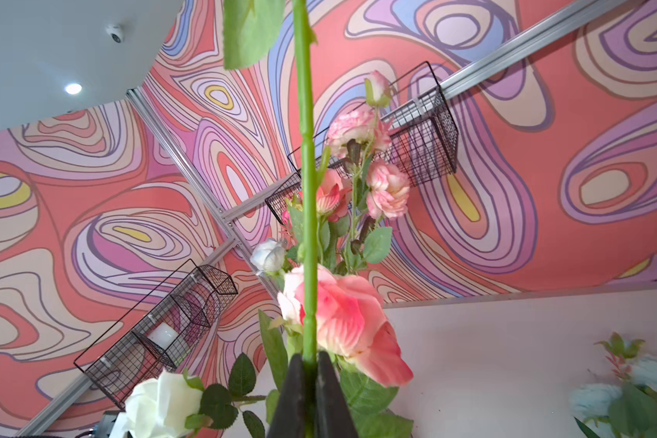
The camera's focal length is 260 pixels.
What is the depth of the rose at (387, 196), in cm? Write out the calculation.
Real size ≈ 5.8 cm
Opposite edges: (387, 164), (387, 217)
Size in pixels = 217 - 164 = 53 px
Distance = focal length × real size / size in pixels = 260 × 5.8 / 53 = 28.5 cm
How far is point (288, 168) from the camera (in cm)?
75.3
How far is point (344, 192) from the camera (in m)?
0.366
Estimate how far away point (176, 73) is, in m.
0.777
